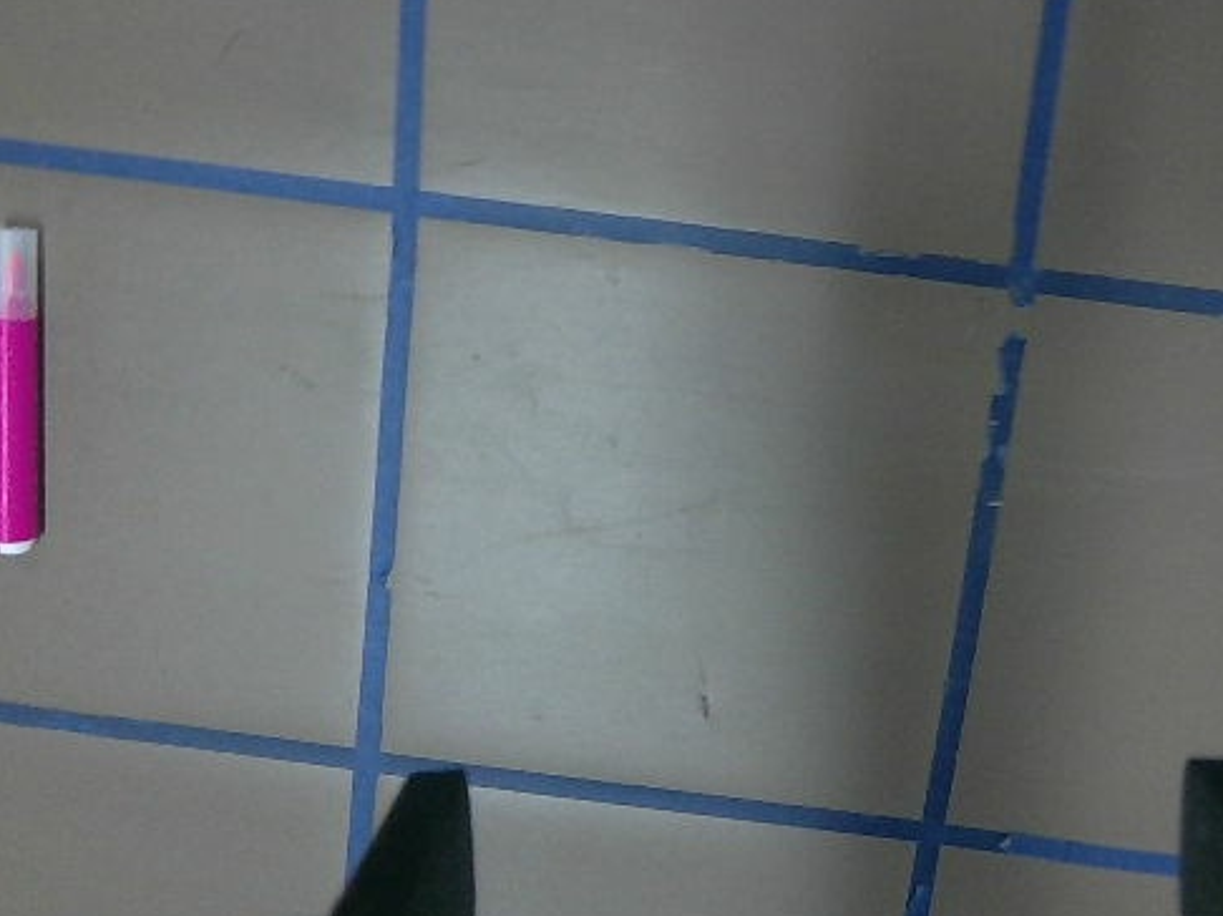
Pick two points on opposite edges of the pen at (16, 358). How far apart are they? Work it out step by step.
Actual size ≈ 13.1 cm
Opposite edges: (15, 227), (18, 552)
Size in the image = √((18 − 15)² + (552 − 227)²) = 325 px
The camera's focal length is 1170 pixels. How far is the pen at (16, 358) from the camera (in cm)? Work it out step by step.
Distance = focal length × actual size ÷ size in the image = 1170 × 13.1 ÷ 325 = 47.2 cm
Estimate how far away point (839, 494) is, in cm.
47.1
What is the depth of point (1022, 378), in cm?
46.1
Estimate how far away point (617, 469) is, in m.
0.470
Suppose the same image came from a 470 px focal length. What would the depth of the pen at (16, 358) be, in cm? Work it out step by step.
Distance = focal length × actual size ÷ size in the image = 470 × 13.1 ÷ 325 = 18.9 cm
